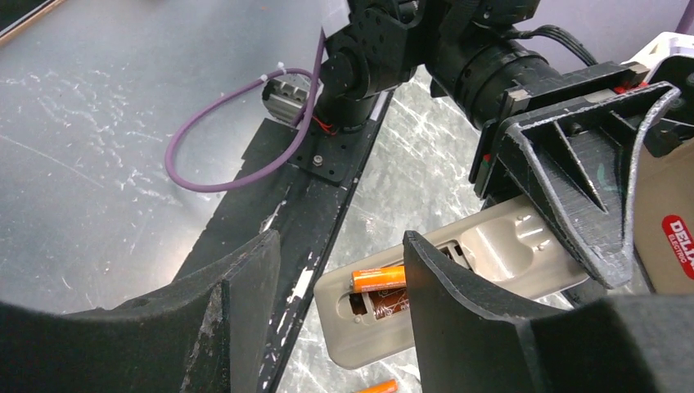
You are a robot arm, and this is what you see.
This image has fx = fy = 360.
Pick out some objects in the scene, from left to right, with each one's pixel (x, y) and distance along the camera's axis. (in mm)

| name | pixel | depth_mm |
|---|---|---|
| orange cylindrical battery | [387, 277] | 168 |
| cardboard box | [664, 213] | 435 |

